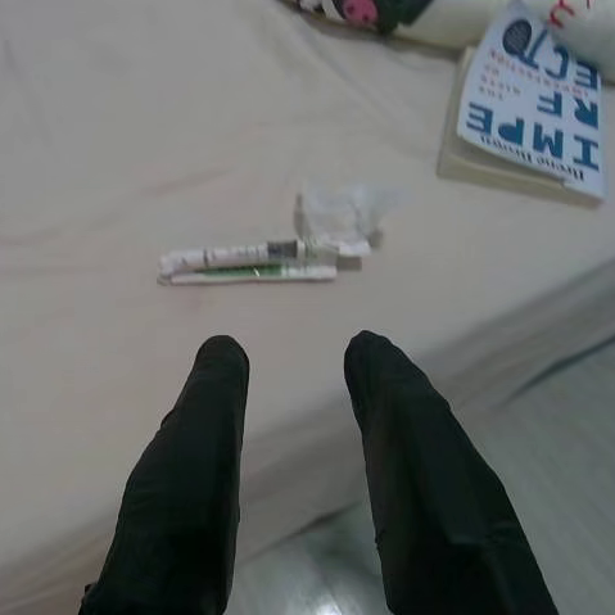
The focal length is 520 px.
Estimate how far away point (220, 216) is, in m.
0.47
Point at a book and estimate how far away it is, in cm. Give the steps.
Pixel: (525, 126)
Opposite edges: (456, 83), (601, 112)
Apparent size = sqrt((601 - 456)^2 + (112 - 83)^2) = 148 px
Actual size ≈ 14.9 cm
Depth = focal length * actual size / apparent size = 520 * 14.9 / 148 = 52.4 cm
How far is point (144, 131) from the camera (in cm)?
53.0
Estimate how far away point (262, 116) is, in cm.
53.6
